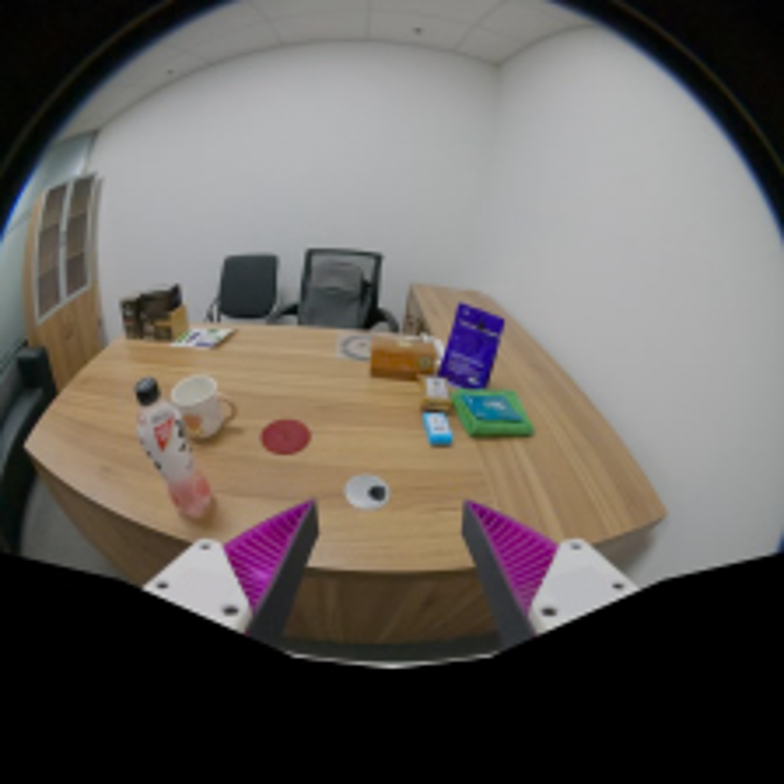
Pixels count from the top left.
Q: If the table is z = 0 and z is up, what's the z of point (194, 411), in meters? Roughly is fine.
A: Its height is 0.08 m.
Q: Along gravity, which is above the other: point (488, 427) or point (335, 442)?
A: It's point (488, 427).
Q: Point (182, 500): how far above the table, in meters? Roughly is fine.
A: It's 0.05 m up.
